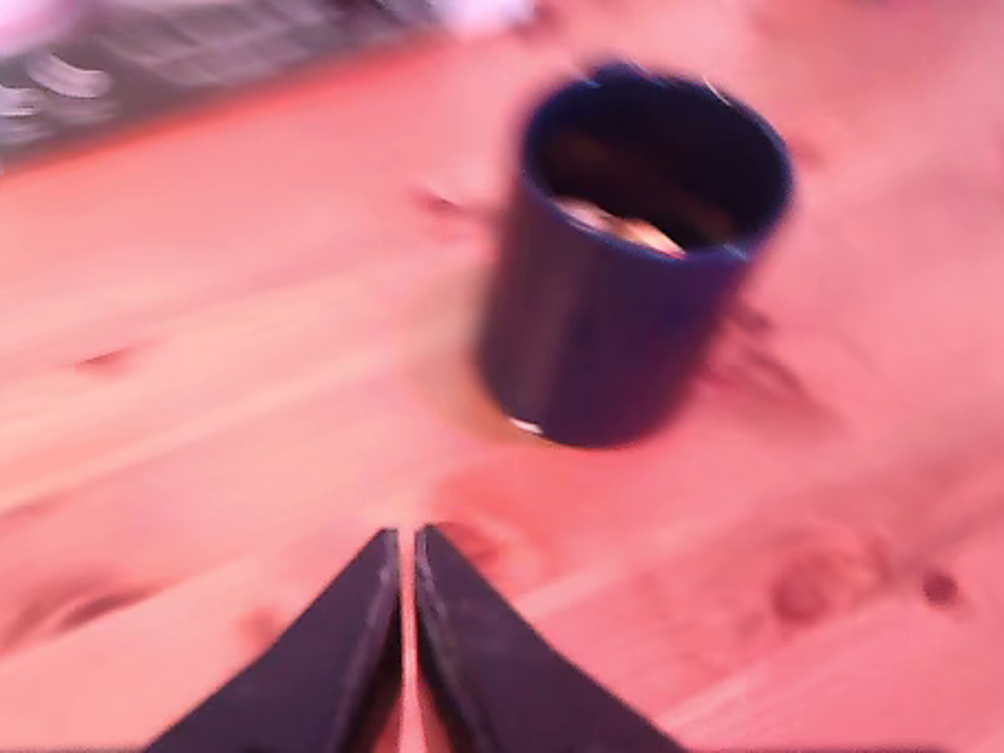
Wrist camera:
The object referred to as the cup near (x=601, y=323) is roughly 12.3 cm long.
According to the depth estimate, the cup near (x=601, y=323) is 29.2 cm from the camera.
